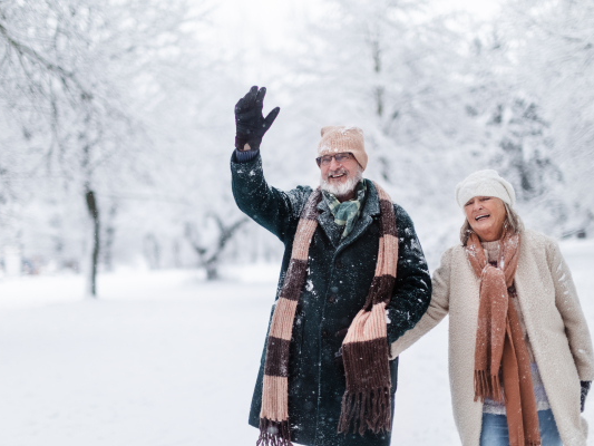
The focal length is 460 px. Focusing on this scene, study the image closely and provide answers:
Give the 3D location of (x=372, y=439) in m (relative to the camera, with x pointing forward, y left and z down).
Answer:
(1.87, -0.31, 0.88)

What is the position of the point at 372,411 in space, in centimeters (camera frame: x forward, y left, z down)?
(180, -30, 74)

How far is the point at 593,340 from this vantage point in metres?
5.98

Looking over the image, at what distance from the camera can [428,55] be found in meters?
10.1

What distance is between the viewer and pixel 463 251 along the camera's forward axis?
7.33ft

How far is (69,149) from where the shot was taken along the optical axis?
6106 mm

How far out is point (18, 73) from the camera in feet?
14.0

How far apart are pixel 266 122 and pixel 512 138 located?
11523 millimetres

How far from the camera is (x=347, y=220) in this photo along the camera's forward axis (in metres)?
2.04

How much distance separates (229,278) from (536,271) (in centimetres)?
1569

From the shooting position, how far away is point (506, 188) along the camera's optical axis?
2.17 m

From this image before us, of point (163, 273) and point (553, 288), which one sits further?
point (163, 273)

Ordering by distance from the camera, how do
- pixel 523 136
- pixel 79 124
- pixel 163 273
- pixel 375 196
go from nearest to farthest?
pixel 375 196 → pixel 79 124 → pixel 523 136 → pixel 163 273

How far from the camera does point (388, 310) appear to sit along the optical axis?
1.84 m

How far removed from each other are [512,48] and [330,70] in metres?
4.07

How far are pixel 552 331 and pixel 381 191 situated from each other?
96cm

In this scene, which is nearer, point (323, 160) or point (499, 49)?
point (323, 160)

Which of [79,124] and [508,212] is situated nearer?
[508,212]

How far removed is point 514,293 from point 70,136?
225 inches

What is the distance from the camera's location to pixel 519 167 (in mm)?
16292

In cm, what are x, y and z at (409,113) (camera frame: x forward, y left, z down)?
(1039, -254, -248)

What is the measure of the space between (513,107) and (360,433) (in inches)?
607

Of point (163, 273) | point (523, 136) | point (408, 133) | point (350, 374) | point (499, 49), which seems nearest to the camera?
point (350, 374)
